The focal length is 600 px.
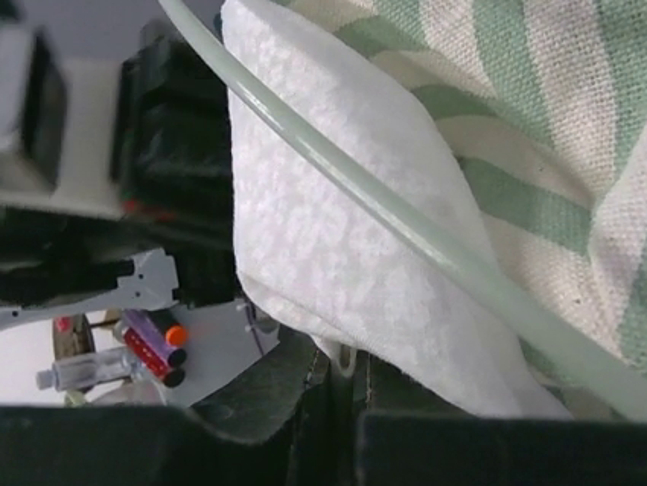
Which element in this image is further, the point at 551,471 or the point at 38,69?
the point at 38,69

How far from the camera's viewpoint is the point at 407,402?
7.7 centimetres

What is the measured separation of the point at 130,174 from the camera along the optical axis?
0.223 meters

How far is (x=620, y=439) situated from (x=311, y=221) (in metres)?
0.082

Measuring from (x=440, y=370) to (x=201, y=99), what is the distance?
0.165 m

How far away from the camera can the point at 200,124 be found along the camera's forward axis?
221 millimetres

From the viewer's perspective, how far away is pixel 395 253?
98 mm

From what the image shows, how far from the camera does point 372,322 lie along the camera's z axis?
9.7 cm

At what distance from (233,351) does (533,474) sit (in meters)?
0.862

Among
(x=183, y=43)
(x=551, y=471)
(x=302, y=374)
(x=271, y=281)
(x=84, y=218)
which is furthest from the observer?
(x=84, y=218)

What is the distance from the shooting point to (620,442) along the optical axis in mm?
31

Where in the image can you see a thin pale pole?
(396, 218)

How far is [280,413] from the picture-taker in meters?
0.072

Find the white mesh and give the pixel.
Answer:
[337,211]

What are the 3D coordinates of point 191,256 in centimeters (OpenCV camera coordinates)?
(-14.1, 1.4, 65.8)

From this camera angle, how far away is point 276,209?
0.115 metres

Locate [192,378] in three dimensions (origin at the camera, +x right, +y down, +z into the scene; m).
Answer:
(-0.209, 0.217, 0.994)

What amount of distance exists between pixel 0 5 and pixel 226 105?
0.076 meters

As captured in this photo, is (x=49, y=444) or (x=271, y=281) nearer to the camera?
(x=49, y=444)
